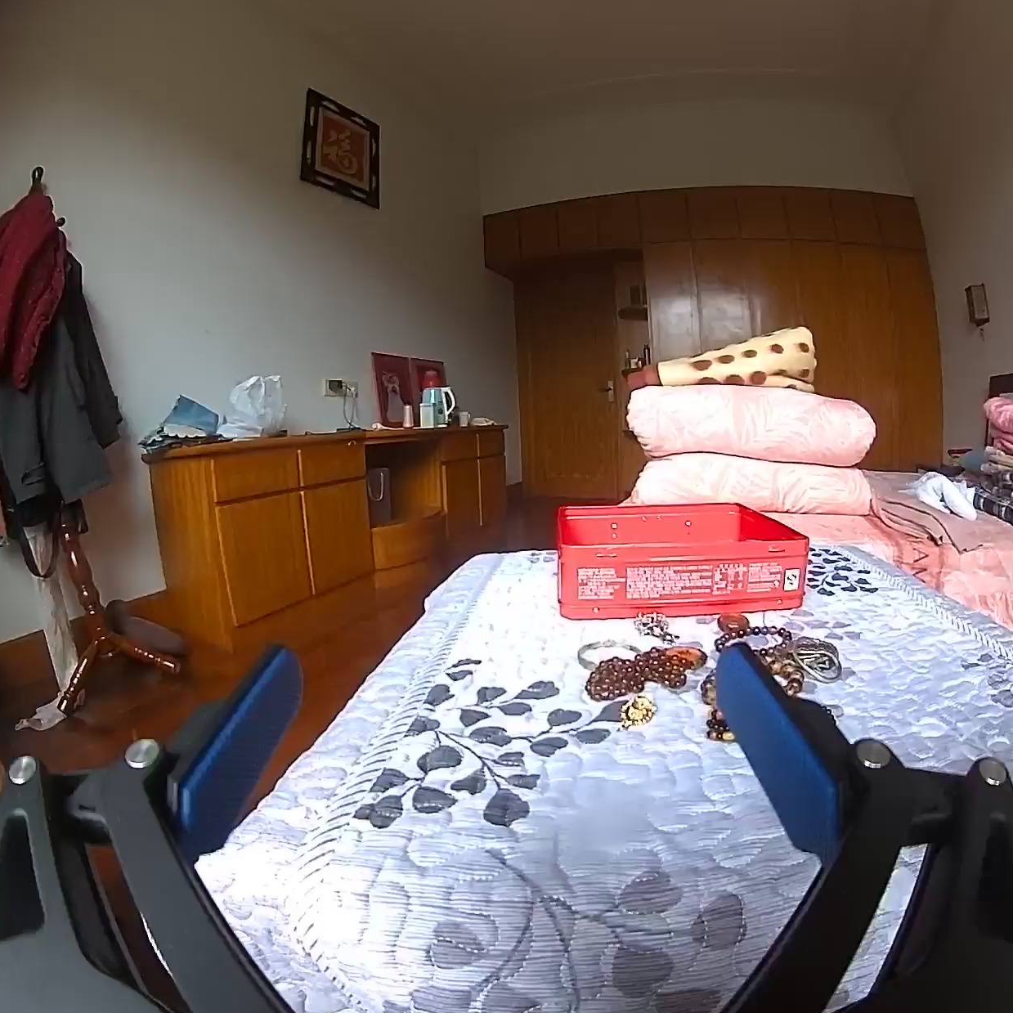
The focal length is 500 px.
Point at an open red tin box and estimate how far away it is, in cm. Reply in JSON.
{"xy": [681, 562], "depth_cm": 43.4}
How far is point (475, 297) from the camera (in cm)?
384.8
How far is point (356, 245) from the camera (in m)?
2.556
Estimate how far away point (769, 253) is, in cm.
304.7
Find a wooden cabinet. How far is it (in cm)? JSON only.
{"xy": [328, 513], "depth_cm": 187.7}
